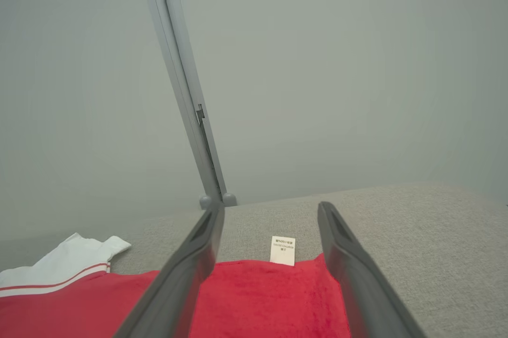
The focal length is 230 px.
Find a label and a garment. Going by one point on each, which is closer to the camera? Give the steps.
Label: pixel (282, 243), depth ≈ 25.2 cm
Garment: pixel (263, 298), depth ≈ 19.5 cm
Compare the depths: 19.5 < 25.2
Closer: garment
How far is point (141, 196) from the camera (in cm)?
69.3
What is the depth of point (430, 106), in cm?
57.9
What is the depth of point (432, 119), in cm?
59.4
